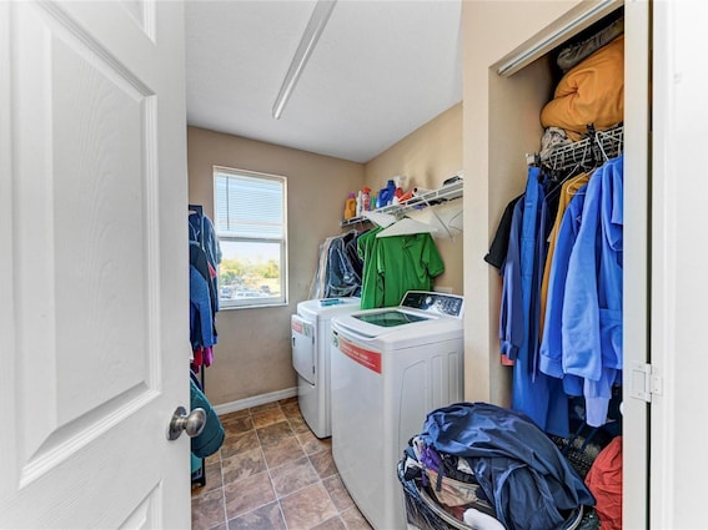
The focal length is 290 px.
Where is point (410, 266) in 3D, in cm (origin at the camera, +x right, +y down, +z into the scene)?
(46, 1, 232)

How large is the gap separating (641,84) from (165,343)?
49.7 inches

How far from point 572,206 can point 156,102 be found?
132 centimetres

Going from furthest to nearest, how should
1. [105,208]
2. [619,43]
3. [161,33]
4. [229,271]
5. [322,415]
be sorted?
[229,271]
[322,415]
[619,43]
[161,33]
[105,208]

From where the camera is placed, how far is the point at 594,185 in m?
0.98

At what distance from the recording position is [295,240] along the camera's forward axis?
304cm

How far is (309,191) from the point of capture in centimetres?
310

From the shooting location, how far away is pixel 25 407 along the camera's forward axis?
36cm

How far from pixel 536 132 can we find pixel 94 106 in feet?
5.39

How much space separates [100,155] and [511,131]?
148cm

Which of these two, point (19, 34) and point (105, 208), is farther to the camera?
point (105, 208)

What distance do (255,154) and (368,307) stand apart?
6.18 ft

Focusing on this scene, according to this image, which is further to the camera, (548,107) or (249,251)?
(249,251)

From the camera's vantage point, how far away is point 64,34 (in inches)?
16.7

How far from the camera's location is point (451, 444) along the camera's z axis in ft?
3.04

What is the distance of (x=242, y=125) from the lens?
2523mm

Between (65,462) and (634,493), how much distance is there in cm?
116

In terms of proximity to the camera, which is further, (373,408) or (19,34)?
(373,408)

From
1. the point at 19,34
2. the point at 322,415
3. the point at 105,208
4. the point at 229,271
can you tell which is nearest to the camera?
the point at 19,34

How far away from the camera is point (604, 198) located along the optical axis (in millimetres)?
931

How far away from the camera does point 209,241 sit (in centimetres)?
207

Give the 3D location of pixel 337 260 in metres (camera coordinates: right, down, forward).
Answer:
(-0.16, -0.05, 2.92)

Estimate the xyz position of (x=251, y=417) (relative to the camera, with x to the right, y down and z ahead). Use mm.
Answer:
(-934, 1392, 2644)
